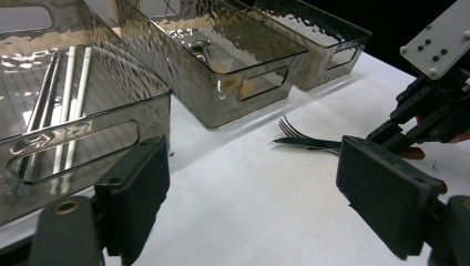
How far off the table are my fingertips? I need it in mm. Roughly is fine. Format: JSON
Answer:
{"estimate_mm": 117}
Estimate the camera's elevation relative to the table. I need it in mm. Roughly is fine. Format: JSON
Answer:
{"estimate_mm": 199}
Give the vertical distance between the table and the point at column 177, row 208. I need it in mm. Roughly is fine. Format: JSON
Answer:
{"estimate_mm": 0}
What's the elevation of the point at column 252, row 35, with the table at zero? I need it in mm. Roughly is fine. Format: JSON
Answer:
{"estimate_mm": 52}
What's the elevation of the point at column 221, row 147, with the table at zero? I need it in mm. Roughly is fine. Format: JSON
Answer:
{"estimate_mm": 0}
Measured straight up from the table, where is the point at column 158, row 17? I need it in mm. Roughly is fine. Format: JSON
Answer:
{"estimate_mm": 30}
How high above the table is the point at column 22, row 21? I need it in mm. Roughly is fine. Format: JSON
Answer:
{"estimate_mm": 38}
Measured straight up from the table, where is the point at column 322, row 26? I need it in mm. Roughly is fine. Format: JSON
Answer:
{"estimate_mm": 51}
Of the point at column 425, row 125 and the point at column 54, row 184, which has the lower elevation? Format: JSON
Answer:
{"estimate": "point at column 54, row 184"}
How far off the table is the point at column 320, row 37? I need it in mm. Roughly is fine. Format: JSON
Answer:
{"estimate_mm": 31}
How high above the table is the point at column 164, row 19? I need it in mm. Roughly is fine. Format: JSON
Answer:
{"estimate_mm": 25}
